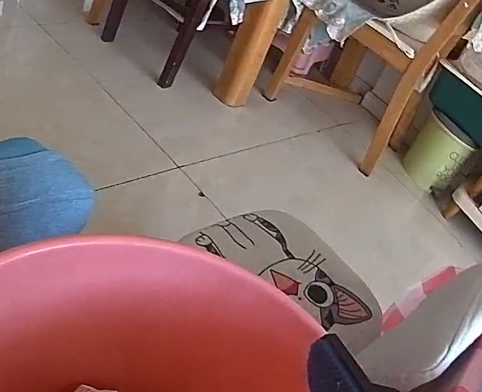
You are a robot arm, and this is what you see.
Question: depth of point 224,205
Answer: 1.06 meters

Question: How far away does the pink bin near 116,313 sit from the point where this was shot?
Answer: 0.21 meters

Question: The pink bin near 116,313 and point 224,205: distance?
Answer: 0.85 meters

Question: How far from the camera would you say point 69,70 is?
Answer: 1.22 meters

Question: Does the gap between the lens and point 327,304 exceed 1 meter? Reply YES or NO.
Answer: NO

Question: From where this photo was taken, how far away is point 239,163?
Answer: 1.19 meters

